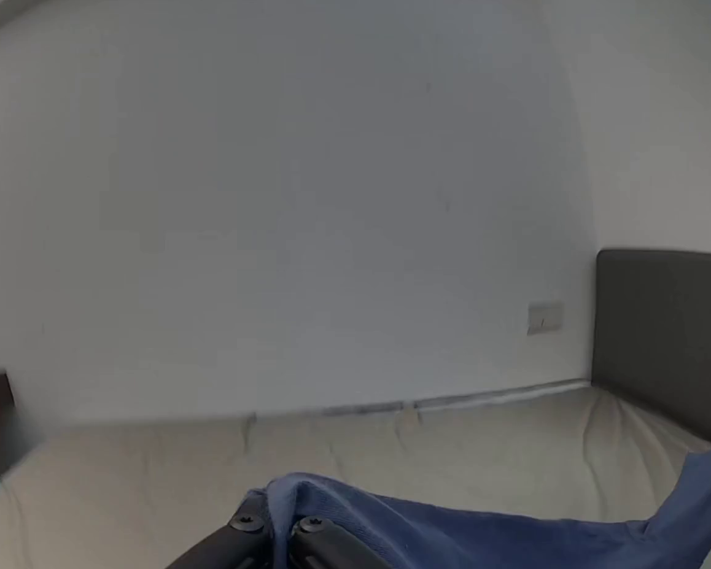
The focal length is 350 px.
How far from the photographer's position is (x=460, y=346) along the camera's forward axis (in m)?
1.109

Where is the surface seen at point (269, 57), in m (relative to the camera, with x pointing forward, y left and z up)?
(0.961, 0.224, 0.737)

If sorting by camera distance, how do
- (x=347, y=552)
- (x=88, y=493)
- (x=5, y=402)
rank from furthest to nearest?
(x=5, y=402) → (x=88, y=493) → (x=347, y=552)

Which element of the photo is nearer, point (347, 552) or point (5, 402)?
point (347, 552)

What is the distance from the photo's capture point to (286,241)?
0.994 meters

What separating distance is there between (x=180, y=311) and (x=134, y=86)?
77.4 cm

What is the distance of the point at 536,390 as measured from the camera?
44.15 inches

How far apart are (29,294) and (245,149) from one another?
0.889 meters

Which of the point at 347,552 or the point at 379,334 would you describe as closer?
the point at 347,552

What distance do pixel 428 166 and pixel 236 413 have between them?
979 millimetres

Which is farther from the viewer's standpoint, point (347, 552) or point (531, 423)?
point (531, 423)

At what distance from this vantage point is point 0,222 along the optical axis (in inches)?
31.19

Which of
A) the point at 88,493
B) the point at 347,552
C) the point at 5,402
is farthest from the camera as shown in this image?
the point at 5,402

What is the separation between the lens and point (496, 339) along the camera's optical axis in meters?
1.132

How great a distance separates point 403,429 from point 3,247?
147.9 centimetres

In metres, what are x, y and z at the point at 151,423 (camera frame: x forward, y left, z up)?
(0.918, 0.646, -0.434)

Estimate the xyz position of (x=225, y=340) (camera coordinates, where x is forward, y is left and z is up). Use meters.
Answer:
(0.974, 0.385, -0.161)

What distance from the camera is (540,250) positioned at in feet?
3.763

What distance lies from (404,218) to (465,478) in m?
0.724

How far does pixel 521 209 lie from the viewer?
3.697 ft

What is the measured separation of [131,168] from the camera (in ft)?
2.936

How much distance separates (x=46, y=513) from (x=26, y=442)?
0.756 m

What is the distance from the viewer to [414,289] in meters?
1.070
